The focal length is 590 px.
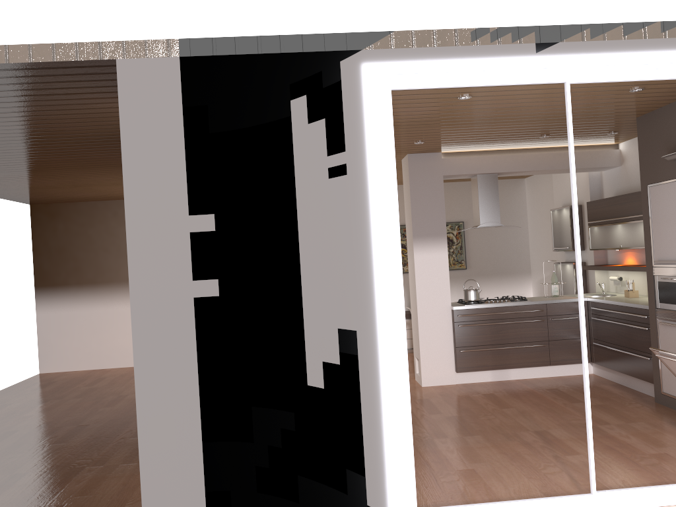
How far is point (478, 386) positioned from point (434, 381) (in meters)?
0.50

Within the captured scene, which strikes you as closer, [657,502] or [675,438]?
[657,502]

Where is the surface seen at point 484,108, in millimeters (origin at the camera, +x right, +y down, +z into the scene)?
(1212, -1195, 4830)

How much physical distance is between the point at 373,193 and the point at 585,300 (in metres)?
4.52

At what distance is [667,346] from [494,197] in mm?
2475

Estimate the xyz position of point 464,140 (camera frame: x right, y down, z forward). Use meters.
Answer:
(1.33, -1.19, 6.16)

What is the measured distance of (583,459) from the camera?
13.7 feet

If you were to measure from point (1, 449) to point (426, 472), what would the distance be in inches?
151

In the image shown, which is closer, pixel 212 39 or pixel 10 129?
pixel 212 39

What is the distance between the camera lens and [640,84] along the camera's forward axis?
4.39 metres

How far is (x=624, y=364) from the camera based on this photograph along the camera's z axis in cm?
610

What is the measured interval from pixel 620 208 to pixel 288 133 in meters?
4.66

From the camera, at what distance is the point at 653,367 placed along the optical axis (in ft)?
18.1

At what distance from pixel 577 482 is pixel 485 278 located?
244 inches

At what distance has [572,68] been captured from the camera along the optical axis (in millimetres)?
3386

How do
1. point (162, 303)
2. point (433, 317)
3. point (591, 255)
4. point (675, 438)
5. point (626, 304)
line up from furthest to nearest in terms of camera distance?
point (591, 255), point (433, 317), point (626, 304), point (675, 438), point (162, 303)

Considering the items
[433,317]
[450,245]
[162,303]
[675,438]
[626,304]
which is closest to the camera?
[162,303]

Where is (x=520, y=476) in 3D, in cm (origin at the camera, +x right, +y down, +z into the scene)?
(123, 150, 393)

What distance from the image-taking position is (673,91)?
4.64 m

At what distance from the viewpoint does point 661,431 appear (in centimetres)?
469

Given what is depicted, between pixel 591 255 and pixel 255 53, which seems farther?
pixel 591 255

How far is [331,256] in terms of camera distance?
3262 mm

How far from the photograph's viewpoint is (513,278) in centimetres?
985
